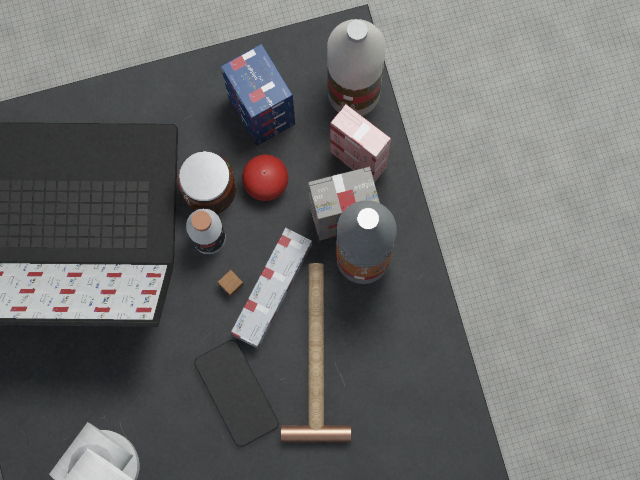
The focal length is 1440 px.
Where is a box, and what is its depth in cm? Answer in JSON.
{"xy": [338, 198], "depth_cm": 218.5}
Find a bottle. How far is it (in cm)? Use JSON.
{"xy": [206, 231], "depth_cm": 223.0}
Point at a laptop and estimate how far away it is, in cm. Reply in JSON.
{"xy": [86, 223], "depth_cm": 234.6}
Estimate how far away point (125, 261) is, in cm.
233.5
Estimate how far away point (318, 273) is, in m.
2.32
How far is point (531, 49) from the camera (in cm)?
316.1
